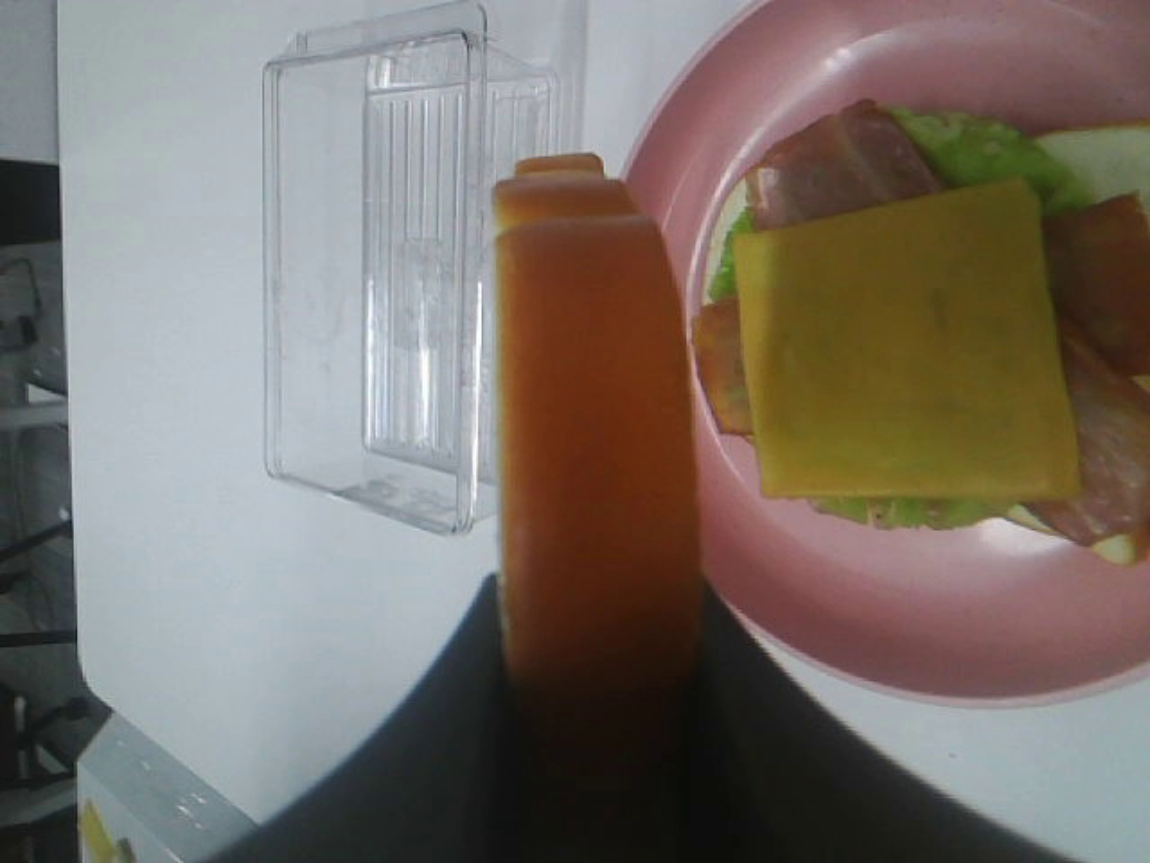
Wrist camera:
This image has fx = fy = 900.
To move the plate seen at x=989, y=612 onto the spot where the yellow cheese square seen at x=904, y=364 is, which way and how far in camera left/right, up/down and forward/back? (in meters) Count right and up and forward as positive.
Answer: [-0.032, 0.070, -0.022]
Is the yellow cheese square thinner than 0.06 m in width?
Answer: No
